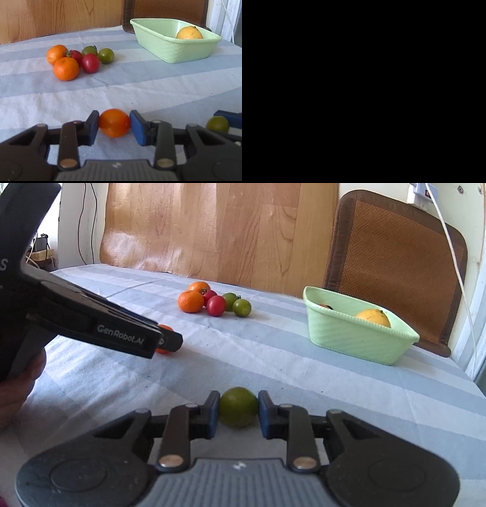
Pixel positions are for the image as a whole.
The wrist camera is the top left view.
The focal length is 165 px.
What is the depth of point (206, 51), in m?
0.308
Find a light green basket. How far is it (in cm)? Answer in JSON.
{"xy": [183, 51], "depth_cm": 28.0}
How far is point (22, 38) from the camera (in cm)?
42.3
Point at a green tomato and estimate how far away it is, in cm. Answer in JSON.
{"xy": [218, 124], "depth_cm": 13.8}
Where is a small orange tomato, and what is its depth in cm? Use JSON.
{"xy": [114, 123], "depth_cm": 14.4}
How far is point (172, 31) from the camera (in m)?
0.430
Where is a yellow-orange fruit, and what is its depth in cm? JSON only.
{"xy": [189, 33], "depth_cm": 31.5}
